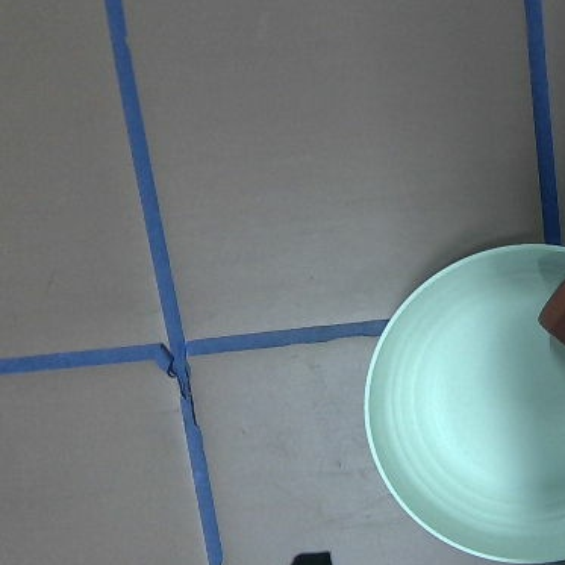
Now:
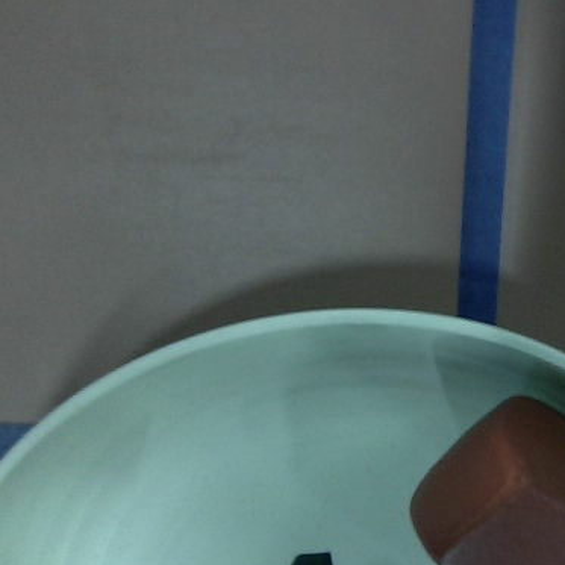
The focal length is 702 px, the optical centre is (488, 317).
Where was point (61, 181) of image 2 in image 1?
[392, 220]
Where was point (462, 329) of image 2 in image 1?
[547, 248]
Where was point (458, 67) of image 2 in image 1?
[533, 155]
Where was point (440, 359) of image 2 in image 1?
[541, 267]
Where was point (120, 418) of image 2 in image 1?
[425, 302]
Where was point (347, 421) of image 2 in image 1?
[507, 301]
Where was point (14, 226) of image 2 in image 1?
[376, 239]
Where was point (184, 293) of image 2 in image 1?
[438, 257]
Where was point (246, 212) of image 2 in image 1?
[459, 222]
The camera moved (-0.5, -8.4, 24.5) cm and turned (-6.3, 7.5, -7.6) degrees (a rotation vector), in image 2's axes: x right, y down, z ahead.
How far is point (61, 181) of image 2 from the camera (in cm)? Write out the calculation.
In image 1: (392, 220)
Lens distortion: small
With the camera's turn undone = (392, 220) rotated by (6.3, -7.5, 7.6) degrees = (313, 117)
Disparity in x = 313 - 61 = 252 px
Pixels from centre = 313 - 488 = -175 px
Depth = (focal length × move right - pixels from centre × move ahead) / disparity = (702 × (-0.5) - (-175) × 24.5) / 252 = (-351 - (-4287.5)) / 252 = 3936.5 / 252 = 15.6 cm
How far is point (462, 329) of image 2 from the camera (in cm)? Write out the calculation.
In image 1: (547, 248)
Lens distortion: small
With the camera's turn undone = (547, 248) rotated by (6.3, -7.5, 7.6) degrees = (469, 172)
Disparity in y = 172 - 329 = -157 px
Pixels from centre = 172 - 317 = -145 px
Depth = (focal length × move down - pixels from centre × move ahead) / disparity = (702 × (-8.4) - (-145) × 24.5) / (-157) = (-5896.8 - (-3552.5)) / (-157) = -2344.3 / (-157) = 14.9 cm
